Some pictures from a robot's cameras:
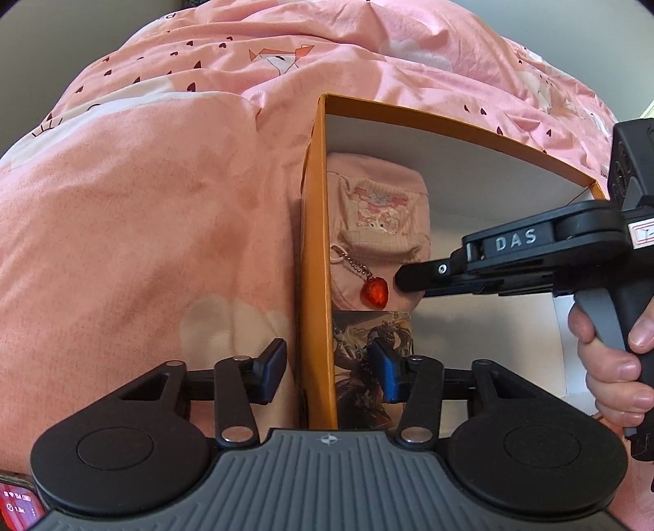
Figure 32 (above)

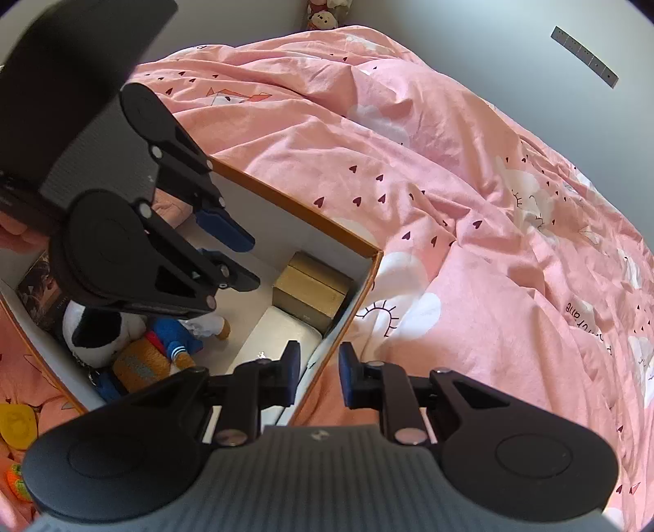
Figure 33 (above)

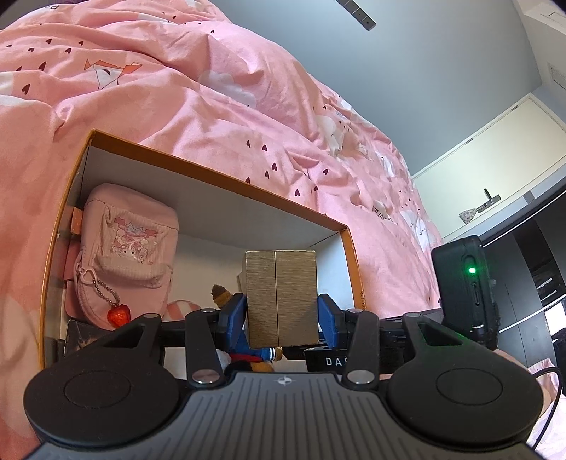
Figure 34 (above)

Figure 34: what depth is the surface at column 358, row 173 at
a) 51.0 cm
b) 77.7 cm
b

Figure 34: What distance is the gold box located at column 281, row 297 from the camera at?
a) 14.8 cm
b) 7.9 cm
a

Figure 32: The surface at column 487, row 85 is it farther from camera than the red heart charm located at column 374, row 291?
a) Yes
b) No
a

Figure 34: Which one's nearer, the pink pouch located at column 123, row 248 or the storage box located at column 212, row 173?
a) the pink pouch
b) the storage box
a

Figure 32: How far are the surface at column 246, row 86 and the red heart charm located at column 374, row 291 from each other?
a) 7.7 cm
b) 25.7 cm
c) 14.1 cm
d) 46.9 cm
b

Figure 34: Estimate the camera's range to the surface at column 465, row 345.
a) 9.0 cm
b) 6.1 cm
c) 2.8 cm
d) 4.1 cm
b

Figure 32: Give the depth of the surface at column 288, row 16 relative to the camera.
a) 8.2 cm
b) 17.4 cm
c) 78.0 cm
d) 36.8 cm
d

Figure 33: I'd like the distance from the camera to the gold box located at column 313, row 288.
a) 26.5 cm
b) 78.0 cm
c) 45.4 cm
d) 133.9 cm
a

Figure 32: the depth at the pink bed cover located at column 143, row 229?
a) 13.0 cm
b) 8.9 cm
a

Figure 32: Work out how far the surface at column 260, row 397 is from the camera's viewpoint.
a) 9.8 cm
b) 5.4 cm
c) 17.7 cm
a

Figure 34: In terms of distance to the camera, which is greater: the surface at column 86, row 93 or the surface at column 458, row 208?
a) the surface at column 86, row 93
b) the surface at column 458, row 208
b

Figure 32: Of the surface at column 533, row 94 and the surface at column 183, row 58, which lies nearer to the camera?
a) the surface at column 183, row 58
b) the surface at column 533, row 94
a

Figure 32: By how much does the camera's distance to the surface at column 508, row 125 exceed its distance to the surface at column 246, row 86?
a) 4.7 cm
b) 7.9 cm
b

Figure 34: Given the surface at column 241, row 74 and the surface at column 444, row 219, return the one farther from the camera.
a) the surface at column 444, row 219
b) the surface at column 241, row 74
a

